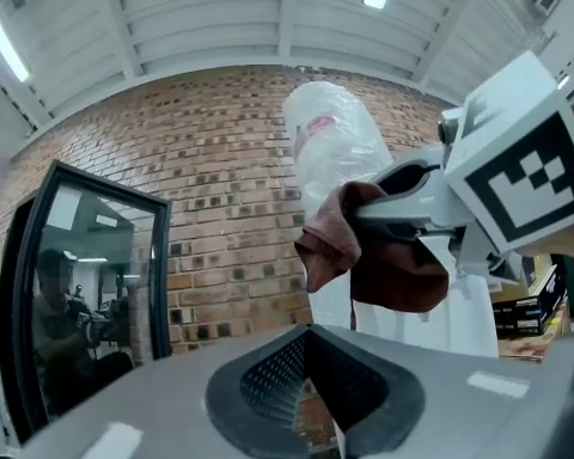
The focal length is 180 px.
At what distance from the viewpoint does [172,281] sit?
58.2 cm

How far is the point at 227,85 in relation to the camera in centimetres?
105.5

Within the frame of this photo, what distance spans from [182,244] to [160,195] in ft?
0.875

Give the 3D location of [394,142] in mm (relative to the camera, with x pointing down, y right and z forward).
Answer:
(-546, 651, 949)

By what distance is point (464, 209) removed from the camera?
0.076 meters

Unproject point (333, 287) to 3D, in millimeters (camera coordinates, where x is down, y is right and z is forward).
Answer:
(93, 73, 275)

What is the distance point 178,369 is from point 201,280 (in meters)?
0.603

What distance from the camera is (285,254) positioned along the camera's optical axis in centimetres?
64.5

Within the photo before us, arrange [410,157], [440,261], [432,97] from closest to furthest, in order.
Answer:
1. [410,157]
2. [440,261]
3. [432,97]

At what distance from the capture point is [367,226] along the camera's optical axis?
0.156 m

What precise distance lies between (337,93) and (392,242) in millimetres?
487

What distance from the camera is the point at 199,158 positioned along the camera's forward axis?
2.585 ft

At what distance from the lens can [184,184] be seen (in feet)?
2.398

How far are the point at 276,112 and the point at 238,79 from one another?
53.7 centimetres

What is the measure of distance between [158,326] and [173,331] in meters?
0.173

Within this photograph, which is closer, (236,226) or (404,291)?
(404,291)

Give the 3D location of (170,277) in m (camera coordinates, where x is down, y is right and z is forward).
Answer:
(0.170, -0.420, 0.585)

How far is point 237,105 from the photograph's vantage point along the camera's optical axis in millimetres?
957

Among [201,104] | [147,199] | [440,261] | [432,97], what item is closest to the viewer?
[440,261]

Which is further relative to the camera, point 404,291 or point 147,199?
point 147,199

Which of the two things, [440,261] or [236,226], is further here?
[236,226]

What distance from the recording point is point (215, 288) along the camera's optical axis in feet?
1.918

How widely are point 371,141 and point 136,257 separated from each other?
660mm
